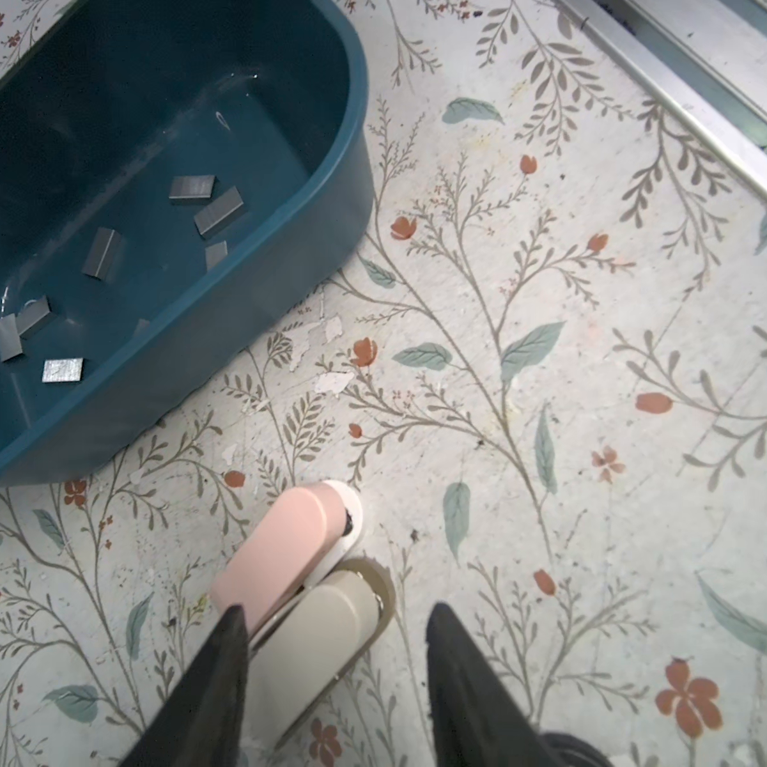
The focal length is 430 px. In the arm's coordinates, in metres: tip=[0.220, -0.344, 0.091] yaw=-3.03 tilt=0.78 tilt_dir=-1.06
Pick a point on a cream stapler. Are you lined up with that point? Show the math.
Cream stapler: at (322, 635)
Going straight down, the gripper lands at: (404, 572)
Gap right in the image: about -0.017 m
Gap up in the image: about -0.012 m
Image right, in the arm's axes = (cos(yaw), sin(yaw)) = (cos(-3.03), sin(-3.03)) = (-0.994, -0.111)
Image up, in the arm's axes = (-sin(yaw), cos(yaw)) = (0.111, -0.994)
Move = gap right * image right + gap up * image up = -0.017 * (-0.994, -0.111) + (-0.012) * (0.111, -0.994) = (0.016, 0.014) m
Target = tip + move = (0.220, -0.344) + (0.016, 0.014) = (0.236, -0.330) m
Length of the move = sqrt(0.016^2 + 0.014^2) = 0.021 m
Lined up (within 0.02 m)? 0.021 >= 0.02, so no
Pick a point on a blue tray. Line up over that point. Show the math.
Blue tray: at (358, 139)
Going straight down, the gripper lands at: (404, 572)
Gap right in the image: about 0.004 m
Gap up in the image: about 0.133 m
Image right, in the arm's axes = (cos(yaw), sin(yaw)) = (cos(-3.03), sin(-3.03)) = (-0.994, -0.111)
Image up, in the arm's axes = (-sin(yaw), cos(yaw)) = (0.111, -0.994)
Move = gap right * image right + gap up * image up = 0.004 * (-0.994, -0.111) + 0.133 * (0.111, -0.994) = (0.011, -0.133) m
Target = tip + move = (0.220, -0.344) + (0.011, -0.133) = (0.231, -0.477) m
Length of the move = sqrt(0.011^2 + (-0.133)^2) = 0.133 m
Lined up before the move (within 0.02 m)? 0.133 >= 0.02, so no
